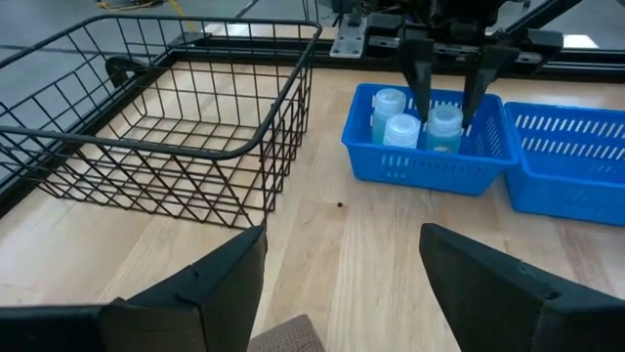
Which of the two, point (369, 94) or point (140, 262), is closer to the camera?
point (140, 262)

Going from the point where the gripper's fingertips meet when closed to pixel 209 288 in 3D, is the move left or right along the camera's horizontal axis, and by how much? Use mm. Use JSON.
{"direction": "left", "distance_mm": 31}

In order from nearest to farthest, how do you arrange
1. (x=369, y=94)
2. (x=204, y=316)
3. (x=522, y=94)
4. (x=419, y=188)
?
1. (x=204, y=316)
2. (x=419, y=188)
3. (x=369, y=94)
4. (x=522, y=94)

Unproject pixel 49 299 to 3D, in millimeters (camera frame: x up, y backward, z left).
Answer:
(-99, -256, 218)

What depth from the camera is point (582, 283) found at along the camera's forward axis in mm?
247

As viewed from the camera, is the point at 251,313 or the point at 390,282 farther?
the point at 390,282

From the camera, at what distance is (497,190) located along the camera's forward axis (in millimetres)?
319

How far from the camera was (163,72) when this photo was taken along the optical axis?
1.741 feet

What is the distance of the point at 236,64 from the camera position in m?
0.545

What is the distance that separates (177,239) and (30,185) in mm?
196

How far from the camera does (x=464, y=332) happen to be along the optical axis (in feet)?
0.269

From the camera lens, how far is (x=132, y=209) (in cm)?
32.1

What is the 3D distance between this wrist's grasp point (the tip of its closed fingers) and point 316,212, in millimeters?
200

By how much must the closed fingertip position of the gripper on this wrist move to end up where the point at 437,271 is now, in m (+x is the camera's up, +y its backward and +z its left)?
(-0.009, 0.015, -0.027)

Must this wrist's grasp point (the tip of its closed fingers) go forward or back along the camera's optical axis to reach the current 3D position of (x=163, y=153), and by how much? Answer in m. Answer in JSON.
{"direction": "forward", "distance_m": 0.080}

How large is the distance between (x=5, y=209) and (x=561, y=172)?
57.9 cm

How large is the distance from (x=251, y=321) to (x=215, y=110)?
40.3 centimetres

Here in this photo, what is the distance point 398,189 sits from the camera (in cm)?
32.6

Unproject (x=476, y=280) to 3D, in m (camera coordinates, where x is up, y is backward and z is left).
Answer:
(-0.024, -0.076, -0.039)

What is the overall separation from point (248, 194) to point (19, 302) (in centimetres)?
20.6

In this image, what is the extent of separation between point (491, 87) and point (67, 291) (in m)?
0.553

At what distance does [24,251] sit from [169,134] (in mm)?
191

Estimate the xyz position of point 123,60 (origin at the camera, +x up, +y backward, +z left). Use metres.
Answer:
(0.191, -0.503, 0.308)

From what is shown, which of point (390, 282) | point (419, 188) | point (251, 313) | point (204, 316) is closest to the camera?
point (204, 316)

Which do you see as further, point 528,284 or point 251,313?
point 251,313

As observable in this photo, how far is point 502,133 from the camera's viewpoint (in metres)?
0.298

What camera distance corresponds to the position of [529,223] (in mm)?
288
